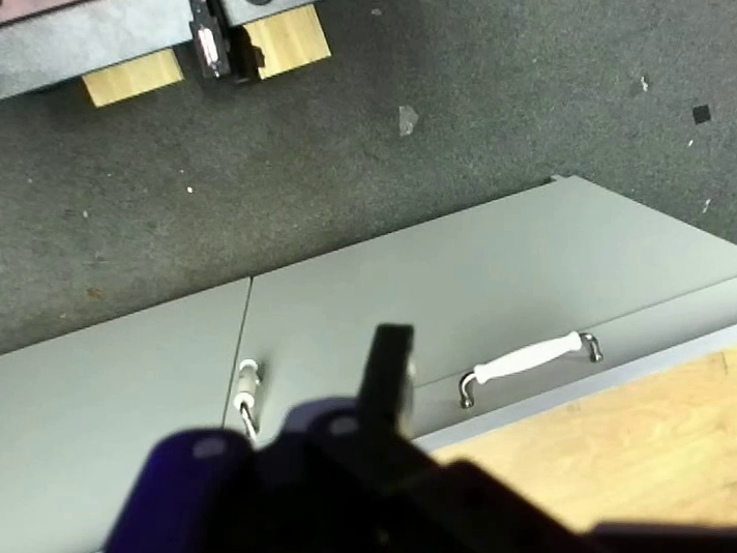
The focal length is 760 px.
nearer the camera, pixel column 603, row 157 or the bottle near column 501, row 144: Not visible
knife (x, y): Not in frame
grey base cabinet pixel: column 496, row 268
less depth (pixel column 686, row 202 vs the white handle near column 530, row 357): The white handle near column 530, row 357
